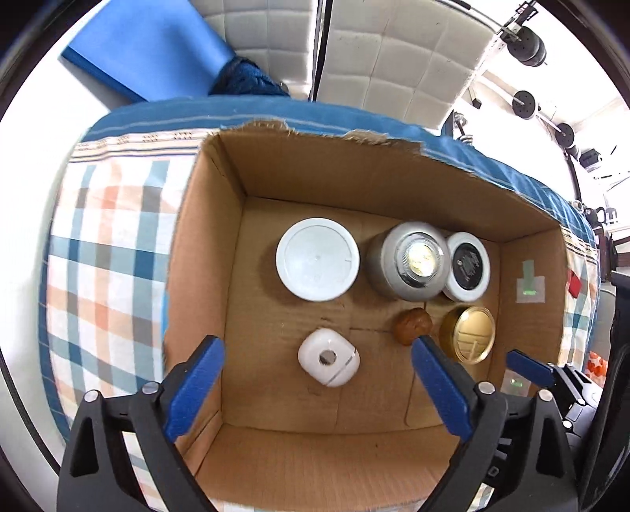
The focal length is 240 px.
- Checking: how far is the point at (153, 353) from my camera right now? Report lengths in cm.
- 21.7 centimeters
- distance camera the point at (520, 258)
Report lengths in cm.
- 22.2 centimeters
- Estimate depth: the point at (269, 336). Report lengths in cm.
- 22.8 centimeters
